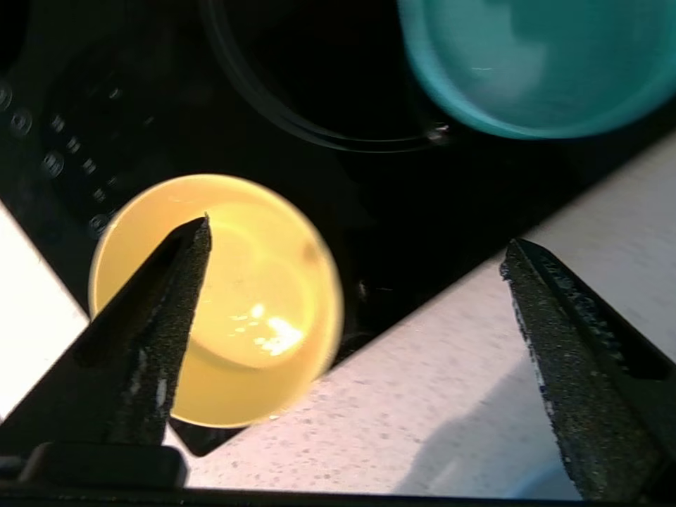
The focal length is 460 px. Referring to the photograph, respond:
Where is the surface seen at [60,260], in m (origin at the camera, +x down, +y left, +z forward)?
(0.005, 0.183, 0.289)

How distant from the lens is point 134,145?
0.278 metres

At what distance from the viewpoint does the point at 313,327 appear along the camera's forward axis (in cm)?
26.5

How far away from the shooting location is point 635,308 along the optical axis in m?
0.250

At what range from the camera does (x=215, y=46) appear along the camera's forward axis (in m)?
0.267

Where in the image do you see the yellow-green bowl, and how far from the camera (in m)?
(258, 303), 0.272 m

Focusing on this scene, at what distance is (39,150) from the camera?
0.282 metres

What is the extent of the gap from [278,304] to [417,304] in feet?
0.266

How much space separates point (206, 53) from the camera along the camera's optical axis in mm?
268

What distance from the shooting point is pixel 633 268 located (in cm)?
24.8

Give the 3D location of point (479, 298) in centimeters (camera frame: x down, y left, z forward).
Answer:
(2.5, -7.8, 26.0)

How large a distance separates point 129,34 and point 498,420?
0.313 m

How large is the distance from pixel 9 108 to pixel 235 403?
0.770 feet

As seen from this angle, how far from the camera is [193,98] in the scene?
0.891 feet

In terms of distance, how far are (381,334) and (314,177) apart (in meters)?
0.100
